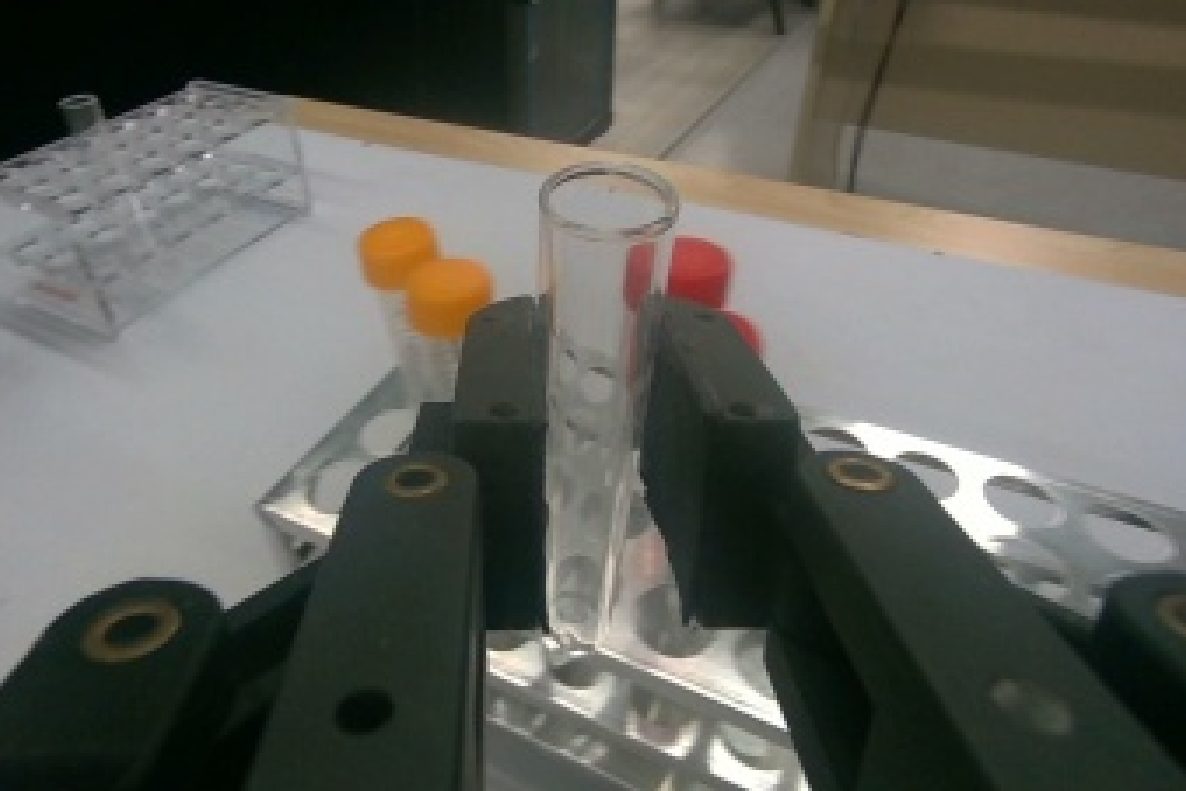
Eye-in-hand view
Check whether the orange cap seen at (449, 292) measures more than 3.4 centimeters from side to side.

No

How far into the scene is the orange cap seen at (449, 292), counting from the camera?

I'd estimate 0.175 meters.

